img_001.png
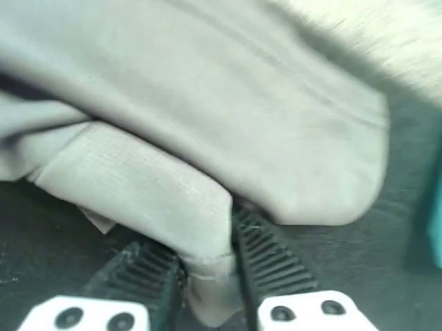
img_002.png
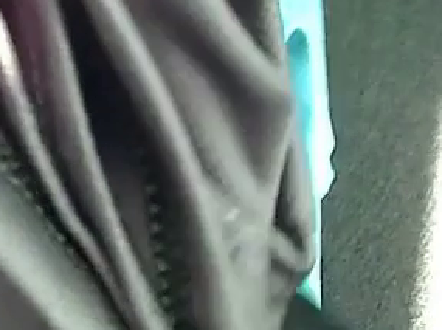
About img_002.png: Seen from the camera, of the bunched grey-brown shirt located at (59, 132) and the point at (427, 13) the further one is the point at (427, 13).
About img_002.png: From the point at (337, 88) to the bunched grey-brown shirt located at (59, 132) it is 125 mm.
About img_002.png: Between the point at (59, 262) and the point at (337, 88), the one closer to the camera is the point at (59, 262).
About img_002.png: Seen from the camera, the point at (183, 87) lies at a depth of 109 mm.
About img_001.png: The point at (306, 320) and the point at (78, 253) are 146 mm apart.
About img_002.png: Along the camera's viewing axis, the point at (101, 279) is 108 mm out.
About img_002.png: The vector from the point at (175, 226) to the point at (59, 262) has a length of 19 mm.
